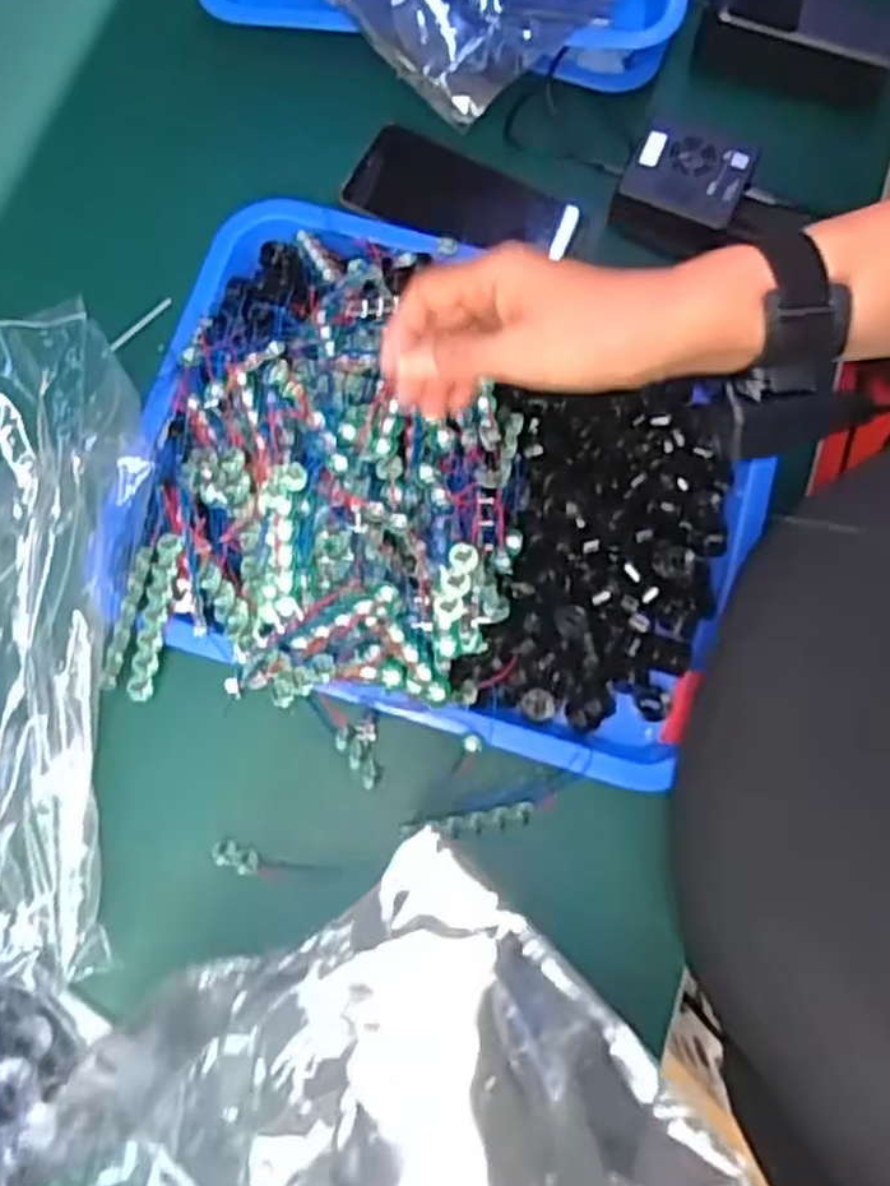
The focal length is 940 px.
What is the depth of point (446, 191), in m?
0.670
